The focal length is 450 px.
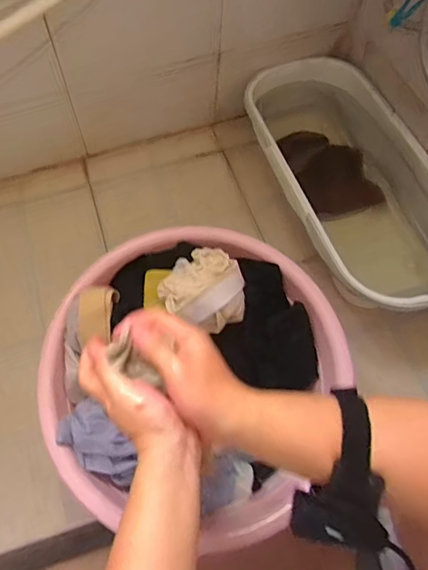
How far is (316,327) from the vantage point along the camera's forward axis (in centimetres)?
67.9

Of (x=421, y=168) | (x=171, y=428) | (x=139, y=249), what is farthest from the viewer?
(x=421, y=168)

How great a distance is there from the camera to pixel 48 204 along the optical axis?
899 millimetres

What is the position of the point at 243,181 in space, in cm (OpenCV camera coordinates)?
(5.7, -22.4, 94.6)

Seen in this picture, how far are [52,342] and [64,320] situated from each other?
3.5 centimetres

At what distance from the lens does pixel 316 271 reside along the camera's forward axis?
865 millimetres

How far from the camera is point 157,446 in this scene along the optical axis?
1.231 ft

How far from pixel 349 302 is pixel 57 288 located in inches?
21.07

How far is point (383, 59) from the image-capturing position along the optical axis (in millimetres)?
826

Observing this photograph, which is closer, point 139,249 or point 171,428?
point 171,428

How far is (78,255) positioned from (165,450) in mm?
576

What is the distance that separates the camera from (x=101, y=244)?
2.894 feet

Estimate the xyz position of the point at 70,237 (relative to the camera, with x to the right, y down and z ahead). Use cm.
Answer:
(-29.2, -9.9, 87.9)

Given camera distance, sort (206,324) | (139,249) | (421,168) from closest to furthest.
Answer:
(206,324)
(139,249)
(421,168)

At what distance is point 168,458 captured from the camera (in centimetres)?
37.4

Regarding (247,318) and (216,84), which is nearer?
(247,318)

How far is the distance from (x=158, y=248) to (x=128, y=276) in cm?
6.6

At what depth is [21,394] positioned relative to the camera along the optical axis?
2.551 feet

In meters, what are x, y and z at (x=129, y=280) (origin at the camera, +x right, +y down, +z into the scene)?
(-0.131, -0.010, 0.679)

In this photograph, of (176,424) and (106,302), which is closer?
(176,424)

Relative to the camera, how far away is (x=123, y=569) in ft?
1.132

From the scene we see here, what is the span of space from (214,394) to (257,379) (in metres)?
0.273

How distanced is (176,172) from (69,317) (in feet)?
1.419
